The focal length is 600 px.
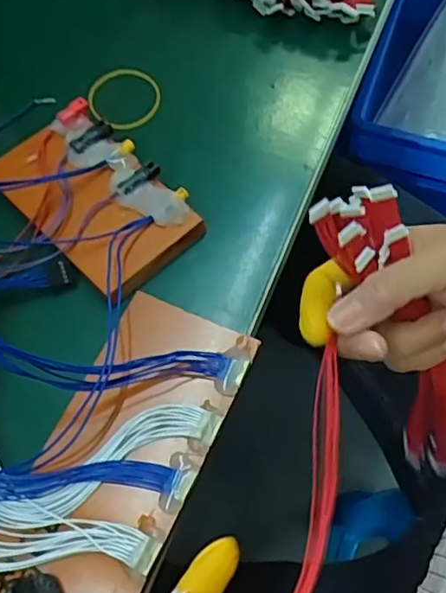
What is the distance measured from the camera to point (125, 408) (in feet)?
1.037

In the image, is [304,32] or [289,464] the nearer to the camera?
[304,32]

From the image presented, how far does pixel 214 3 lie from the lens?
1.477 feet

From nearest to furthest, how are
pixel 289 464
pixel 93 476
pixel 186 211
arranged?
1. pixel 93 476
2. pixel 186 211
3. pixel 289 464

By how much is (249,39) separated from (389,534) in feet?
1.772

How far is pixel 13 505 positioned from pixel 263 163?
24.0 cm

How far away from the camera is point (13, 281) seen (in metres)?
0.335

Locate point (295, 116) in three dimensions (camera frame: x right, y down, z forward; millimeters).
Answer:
(48, -118, 401)

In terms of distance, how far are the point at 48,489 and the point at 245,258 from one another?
162mm

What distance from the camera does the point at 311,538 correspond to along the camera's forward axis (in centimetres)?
28.1

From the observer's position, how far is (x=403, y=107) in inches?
29.58

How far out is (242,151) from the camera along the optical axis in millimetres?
385

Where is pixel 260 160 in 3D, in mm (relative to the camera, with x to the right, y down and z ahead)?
(24, -85, 381)

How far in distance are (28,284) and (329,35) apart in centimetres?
26.8

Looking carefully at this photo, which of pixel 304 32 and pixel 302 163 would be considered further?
pixel 304 32

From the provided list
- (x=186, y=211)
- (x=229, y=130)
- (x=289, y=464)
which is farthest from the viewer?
(x=289, y=464)

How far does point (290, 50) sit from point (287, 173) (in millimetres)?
114

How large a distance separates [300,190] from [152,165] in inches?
3.54

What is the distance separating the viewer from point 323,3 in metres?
0.420

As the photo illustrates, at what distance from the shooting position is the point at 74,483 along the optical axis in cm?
28.2

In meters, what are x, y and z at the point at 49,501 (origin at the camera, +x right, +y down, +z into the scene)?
(-0.080, 0.096, 0.278)

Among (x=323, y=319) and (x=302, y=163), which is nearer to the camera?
(x=323, y=319)

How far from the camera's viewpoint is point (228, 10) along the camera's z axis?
45.0 centimetres
